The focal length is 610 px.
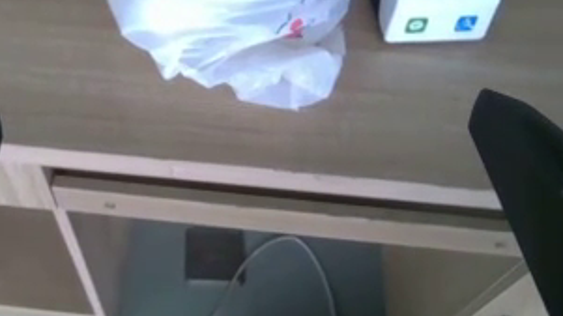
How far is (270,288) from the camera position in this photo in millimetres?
1174

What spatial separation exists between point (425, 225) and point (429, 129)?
107 mm

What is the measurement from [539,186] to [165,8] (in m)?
0.359

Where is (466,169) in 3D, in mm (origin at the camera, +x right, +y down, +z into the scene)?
(146, 9, 526)

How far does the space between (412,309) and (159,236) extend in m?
0.480

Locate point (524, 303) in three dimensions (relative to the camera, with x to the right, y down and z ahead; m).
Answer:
(0.287, 0.176, 0.803)

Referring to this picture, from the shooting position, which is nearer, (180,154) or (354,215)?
(180,154)

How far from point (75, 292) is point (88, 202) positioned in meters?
0.479

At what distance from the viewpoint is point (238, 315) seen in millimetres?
1138

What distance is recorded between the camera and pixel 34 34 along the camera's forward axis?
0.533 m

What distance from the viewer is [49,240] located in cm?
104.0

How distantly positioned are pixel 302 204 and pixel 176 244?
0.655m

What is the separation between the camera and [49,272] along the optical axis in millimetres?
1009

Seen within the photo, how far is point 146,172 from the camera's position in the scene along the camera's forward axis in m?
0.493

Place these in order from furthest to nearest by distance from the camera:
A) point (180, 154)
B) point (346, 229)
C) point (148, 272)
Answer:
point (148, 272) → point (346, 229) → point (180, 154)

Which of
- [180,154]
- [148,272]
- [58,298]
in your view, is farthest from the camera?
[148,272]

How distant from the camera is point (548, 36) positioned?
0.622 m

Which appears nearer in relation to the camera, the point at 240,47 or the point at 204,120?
the point at 240,47

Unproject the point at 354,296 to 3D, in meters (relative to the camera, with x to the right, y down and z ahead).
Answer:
(0.131, 0.259, 1.195)

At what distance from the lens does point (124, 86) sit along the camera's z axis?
20.32 inches

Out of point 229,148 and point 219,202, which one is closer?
point 229,148

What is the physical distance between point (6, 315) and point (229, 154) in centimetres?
74.6

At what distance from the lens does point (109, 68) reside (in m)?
0.525
